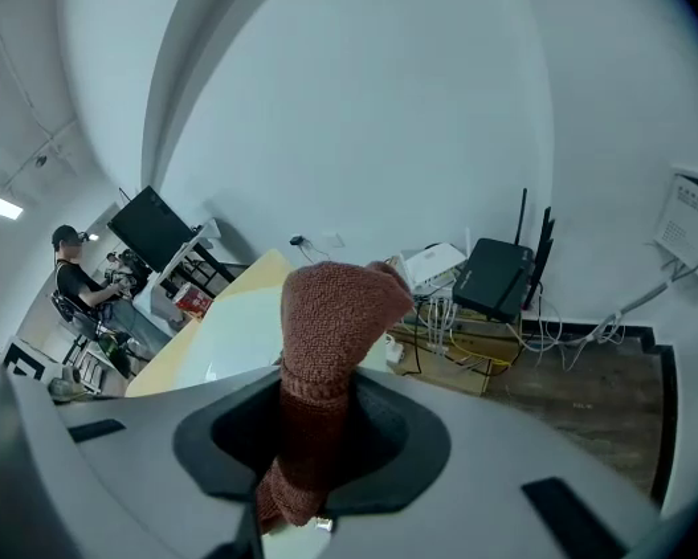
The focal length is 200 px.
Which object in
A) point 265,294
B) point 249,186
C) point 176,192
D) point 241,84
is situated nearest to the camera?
point 265,294

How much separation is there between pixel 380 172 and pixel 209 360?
67.1 centimetres

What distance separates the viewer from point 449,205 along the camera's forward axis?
598mm

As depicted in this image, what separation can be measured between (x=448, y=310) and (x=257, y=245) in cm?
139.9

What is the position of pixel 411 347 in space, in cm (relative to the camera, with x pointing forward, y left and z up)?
(74.8, -24.0, -25.9)

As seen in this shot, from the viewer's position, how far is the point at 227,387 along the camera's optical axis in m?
0.066

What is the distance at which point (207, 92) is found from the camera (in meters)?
0.512

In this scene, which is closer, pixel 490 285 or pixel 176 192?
pixel 490 285

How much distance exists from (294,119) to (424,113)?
0.429 meters

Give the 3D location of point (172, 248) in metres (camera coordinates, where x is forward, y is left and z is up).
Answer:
(1.038, 1.190, 0.198)

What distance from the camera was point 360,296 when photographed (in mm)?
82

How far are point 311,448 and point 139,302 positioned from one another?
167.6cm

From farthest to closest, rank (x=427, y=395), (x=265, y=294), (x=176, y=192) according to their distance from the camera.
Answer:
(x=176, y=192) > (x=265, y=294) > (x=427, y=395)

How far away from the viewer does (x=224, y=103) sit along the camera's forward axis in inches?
21.83

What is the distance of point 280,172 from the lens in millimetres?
782

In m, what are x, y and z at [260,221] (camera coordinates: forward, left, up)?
(1.162, 0.563, 0.369)

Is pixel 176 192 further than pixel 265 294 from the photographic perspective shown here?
Yes

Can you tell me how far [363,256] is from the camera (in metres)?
0.992

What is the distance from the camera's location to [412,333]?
2.303 ft

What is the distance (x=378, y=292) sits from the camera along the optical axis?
86 mm

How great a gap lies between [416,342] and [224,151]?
1243 millimetres

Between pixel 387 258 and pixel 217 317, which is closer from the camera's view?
pixel 217 317

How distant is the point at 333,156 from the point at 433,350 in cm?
77.3
